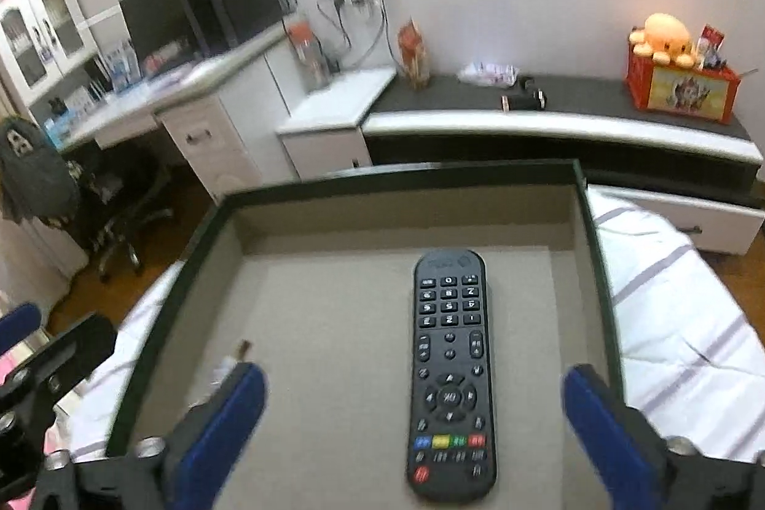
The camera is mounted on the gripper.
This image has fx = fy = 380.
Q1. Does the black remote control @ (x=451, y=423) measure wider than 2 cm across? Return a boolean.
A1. true

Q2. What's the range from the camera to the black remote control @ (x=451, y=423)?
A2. ~18.0 cm

